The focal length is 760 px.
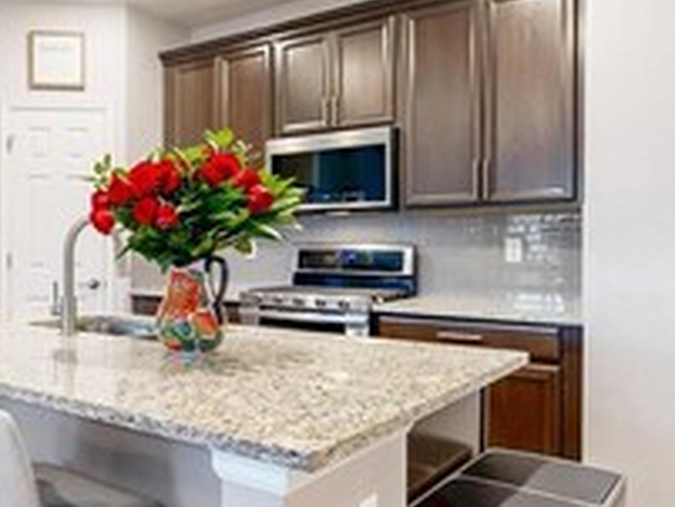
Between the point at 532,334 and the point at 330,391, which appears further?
the point at 532,334

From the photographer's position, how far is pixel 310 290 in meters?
4.28

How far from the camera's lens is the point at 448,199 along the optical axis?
3.90m

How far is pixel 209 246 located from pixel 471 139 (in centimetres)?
222

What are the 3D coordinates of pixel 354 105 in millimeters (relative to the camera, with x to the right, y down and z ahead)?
(20, -790, 4182)

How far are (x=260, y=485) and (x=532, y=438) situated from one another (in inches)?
89.9

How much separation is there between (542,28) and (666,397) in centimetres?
165

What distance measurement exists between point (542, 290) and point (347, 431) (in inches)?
121

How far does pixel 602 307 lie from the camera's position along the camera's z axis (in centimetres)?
312

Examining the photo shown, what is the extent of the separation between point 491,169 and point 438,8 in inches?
33.3

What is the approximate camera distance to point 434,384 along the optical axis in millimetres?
1630

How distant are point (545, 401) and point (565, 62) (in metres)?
1.46

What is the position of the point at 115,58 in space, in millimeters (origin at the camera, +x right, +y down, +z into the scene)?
(-1433, -1225, 4567)

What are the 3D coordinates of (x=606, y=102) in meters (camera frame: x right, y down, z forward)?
(0.91, -0.56, 3.09)

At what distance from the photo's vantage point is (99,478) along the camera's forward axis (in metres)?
1.87

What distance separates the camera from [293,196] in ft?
6.57

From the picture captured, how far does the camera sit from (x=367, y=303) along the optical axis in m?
3.70

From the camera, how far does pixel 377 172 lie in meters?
4.06

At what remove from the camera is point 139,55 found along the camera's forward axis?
15.4ft
